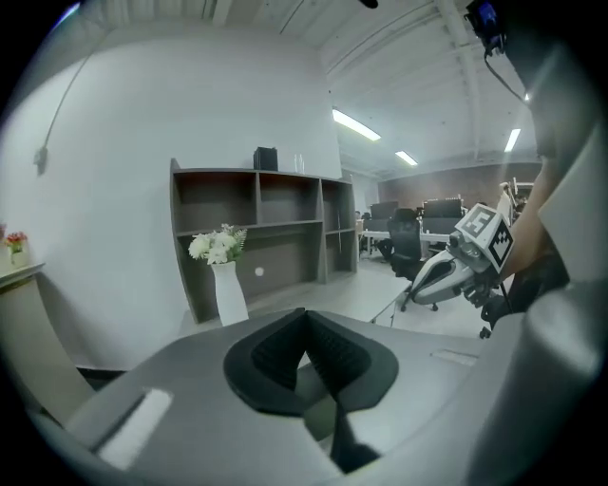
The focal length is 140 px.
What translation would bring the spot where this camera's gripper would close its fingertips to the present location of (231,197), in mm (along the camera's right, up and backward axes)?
(-323, 246, -463)

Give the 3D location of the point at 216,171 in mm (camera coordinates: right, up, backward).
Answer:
(-310, 252, -433)

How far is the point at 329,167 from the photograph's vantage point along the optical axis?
2.888 ft

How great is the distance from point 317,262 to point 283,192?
0.419 metres

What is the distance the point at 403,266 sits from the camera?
1421 mm

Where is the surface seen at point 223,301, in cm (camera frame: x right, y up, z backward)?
(-24.9, -18.6, -39.5)

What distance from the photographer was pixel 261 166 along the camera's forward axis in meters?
0.541

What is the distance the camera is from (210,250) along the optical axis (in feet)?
1.167

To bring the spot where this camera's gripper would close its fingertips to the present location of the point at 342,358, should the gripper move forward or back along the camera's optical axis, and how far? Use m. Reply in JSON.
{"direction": "back", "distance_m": 0.041}

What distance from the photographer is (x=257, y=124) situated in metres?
0.616

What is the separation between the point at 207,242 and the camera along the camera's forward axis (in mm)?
360

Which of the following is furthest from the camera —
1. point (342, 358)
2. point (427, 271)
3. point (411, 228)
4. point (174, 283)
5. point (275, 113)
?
point (411, 228)

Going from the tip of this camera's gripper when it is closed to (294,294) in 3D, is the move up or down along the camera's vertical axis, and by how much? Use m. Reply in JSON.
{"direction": "down", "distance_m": 0.201}

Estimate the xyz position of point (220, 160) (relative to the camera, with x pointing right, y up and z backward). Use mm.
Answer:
(-382, 376, -557)

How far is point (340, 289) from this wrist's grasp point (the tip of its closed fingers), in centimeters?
62.2

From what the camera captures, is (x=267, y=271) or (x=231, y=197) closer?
(x=231, y=197)

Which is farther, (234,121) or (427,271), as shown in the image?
(234,121)

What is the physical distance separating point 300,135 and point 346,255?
0.818 meters

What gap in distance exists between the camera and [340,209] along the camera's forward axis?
902mm

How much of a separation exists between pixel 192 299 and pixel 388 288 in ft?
2.769

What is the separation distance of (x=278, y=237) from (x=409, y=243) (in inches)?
69.75

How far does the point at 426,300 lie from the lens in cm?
17.4

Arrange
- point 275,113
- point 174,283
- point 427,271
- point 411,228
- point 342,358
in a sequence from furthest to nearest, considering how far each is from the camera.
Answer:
1. point 411,228
2. point 275,113
3. point 174,283
4. point 427,271
5. point 342,358

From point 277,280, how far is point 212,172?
22.96 inches

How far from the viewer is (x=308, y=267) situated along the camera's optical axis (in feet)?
2.705

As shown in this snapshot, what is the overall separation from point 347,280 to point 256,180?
0.679 meters

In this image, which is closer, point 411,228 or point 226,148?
point 226,148
